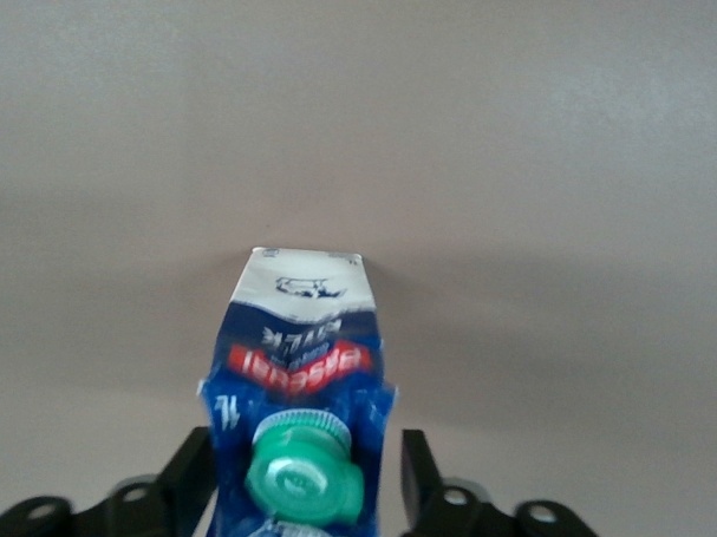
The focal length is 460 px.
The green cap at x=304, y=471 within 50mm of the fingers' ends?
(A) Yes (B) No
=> A
